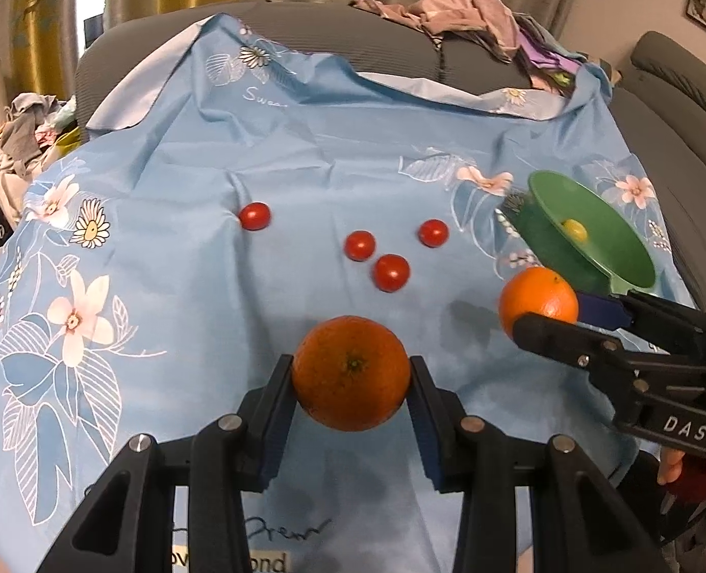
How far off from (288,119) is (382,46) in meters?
0.295

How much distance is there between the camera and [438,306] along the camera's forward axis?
26.4 cm

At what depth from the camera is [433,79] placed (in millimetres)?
559

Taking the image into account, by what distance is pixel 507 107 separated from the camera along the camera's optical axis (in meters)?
0.564

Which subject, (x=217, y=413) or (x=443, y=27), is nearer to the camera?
(x=217, y=413)

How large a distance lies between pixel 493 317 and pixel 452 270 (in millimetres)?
61

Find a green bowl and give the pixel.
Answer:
(605, 243)

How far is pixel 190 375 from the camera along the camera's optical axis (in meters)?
0.189

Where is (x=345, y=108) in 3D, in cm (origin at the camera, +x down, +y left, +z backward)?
(-32.6, 1.5, -50.8)

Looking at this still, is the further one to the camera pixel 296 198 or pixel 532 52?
pixel 532 52

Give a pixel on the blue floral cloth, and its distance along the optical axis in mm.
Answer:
(202, 309), 217 mm

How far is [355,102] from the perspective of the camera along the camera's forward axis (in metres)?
0.530

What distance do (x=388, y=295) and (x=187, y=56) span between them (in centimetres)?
52.5

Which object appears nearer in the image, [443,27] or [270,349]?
[270,349]

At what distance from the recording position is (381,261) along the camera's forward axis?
256mm

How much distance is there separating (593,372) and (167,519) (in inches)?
5.98

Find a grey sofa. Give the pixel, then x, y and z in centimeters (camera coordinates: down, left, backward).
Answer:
(355, 39), at (-47.9, -0.3, -46.8)

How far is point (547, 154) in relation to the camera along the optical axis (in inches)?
23.20

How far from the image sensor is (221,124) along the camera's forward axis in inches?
15.31

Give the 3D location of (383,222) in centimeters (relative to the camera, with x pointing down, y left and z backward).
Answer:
(-6.6, -3.1, -31.9)
